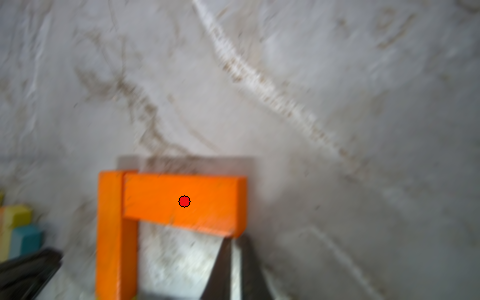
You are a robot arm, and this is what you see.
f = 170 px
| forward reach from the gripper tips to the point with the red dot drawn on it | 13 millimeters |
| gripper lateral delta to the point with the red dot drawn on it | left 32 millimeters |
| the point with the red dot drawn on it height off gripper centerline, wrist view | up 18 millimeters |
